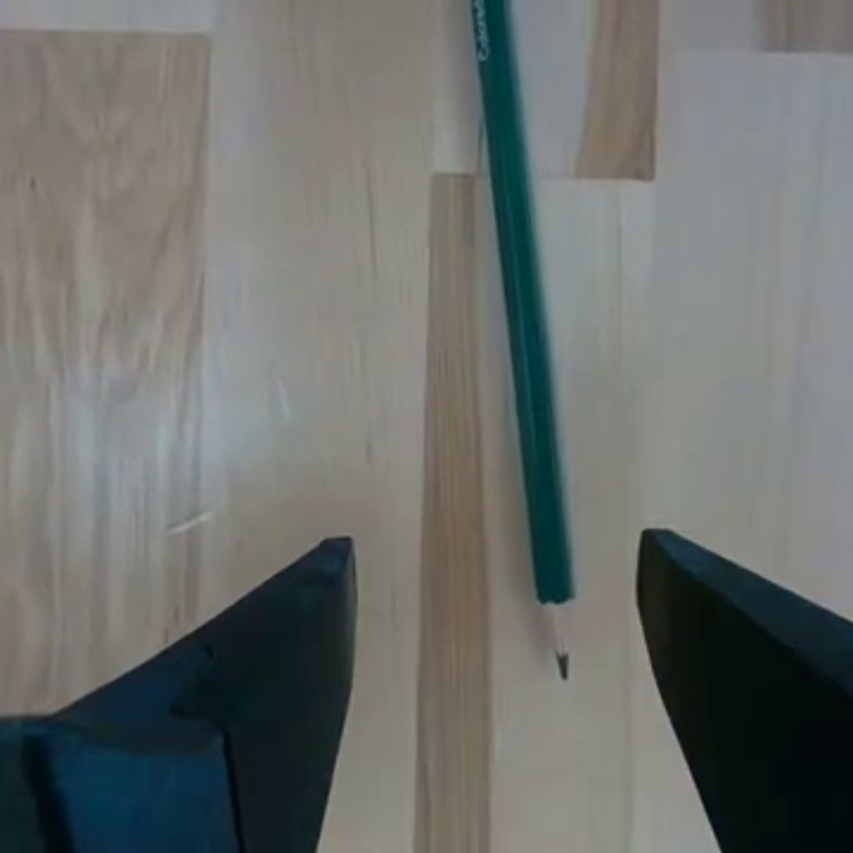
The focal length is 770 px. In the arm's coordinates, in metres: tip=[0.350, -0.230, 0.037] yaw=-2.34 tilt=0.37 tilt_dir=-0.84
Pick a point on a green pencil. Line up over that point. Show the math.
Green pencil: pixel (534, 425)
Spot straight below the gripper: (468, 539)
Gap right in the image ≈ 0.013 m
Gap up in the image ≈ 0.022 m
Image right, in the arm's axes = (cos(yaw), sin(yaw)) = (cos(-2.34), sin(-2.34)) = (-0.696, -0.718)
Image up, in the arm's axes = (-sin(yaw), cos(yaw)) = (0.718, -0.696)
Move = gap right * image right + gap up * image up = 0.013 * (-0.696, -0.718) + 0.022 * (0.718, -0.696) = (0.007, -0.025) m
Target = tip + move = (0.350, -0.230) + (0.007, -0.025) = (0.357, -0.255) m
Length of the move = sqrt(0.007^2 + (-0.025)^2) = 0.026 m
Lined up before the move (within 0.02 m)? 0.026 >= 0.02, so no
